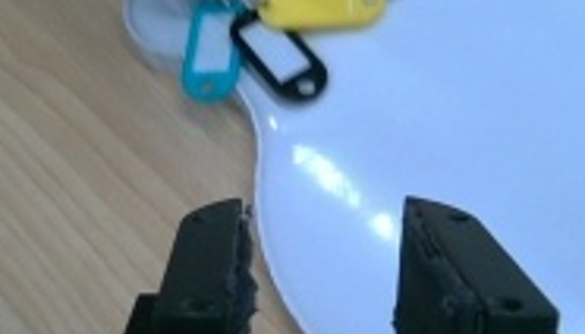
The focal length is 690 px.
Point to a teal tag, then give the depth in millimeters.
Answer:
(209, 55), 266 millimeters

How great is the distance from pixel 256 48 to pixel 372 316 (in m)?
0.111

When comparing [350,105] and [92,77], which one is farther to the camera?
[92,77]

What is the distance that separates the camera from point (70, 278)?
24.9cm

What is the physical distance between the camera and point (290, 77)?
253 millimetres

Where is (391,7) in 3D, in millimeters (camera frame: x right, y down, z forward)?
(37, -59, 264)

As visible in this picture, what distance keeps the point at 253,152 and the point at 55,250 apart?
84mm

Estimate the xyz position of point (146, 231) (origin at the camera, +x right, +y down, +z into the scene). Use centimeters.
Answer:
(-5.5, 2.4, 25.2)

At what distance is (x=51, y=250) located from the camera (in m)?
0.256

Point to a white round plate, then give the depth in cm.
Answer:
(573, 155), 22.4 cm

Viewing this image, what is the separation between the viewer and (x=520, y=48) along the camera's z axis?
246 mm

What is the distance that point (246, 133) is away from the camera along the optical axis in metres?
0.264

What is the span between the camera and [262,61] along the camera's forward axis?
25.7cm

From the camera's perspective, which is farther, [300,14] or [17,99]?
[17,99]

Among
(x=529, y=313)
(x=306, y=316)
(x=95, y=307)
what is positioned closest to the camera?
(x=529, y=313)

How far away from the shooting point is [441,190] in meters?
0.226

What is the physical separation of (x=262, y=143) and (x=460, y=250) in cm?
16.2

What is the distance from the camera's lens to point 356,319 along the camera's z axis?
21.0cm

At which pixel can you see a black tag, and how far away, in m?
[281,61], 0.258 m

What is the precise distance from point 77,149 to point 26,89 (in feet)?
0.142
